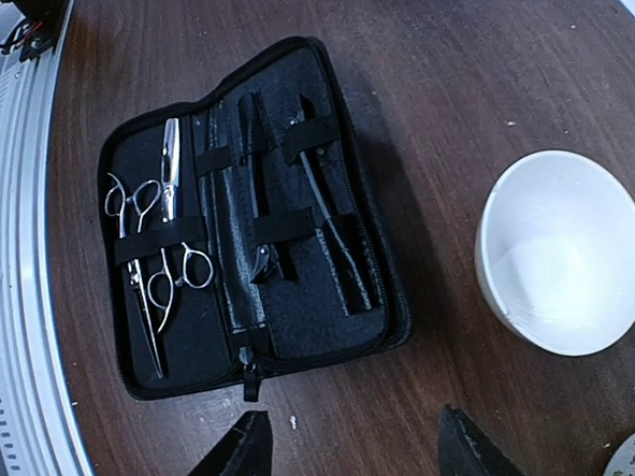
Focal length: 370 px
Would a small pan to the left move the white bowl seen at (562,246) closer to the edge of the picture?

Yes

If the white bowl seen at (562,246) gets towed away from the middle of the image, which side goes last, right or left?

Left

